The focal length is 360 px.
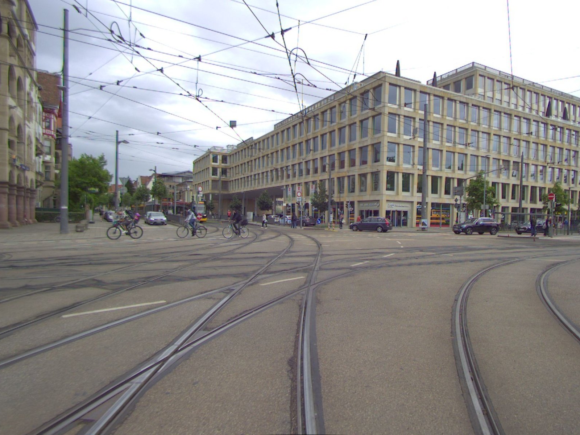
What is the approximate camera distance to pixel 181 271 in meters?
9.10

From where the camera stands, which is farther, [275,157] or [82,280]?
[275,157]

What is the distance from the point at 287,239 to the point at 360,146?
35.2 metres

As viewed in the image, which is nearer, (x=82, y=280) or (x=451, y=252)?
(x=82, y=280)

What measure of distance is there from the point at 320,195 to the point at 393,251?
34.5 metres

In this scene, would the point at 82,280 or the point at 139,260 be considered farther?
the point at 139,260

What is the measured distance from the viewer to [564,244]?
20.2 metres

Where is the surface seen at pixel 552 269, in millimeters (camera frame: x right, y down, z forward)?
(7905, 1490, 10366)

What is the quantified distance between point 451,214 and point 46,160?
6074 centimetres

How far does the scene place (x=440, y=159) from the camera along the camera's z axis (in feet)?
168

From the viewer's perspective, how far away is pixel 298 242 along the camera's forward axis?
705 inches

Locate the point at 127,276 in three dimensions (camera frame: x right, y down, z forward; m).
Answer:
(-3.71, 1.29, 8.33)

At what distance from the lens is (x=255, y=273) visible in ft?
29.4

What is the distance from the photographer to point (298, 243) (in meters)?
17.3

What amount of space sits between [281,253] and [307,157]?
173 ft

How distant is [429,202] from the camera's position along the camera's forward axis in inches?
1981

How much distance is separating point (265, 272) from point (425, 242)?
526 inches

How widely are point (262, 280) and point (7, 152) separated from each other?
26859 millimetres

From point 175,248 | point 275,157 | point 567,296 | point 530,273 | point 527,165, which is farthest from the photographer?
point 275,157

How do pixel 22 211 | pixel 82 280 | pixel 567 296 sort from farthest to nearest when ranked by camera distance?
pixel 22 211 > pixel 82 280 > pixel 567 296

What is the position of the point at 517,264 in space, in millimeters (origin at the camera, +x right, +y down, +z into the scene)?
(7353, 1467, 11178)

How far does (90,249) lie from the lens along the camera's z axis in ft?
44.4

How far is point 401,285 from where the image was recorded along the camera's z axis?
7.59 m
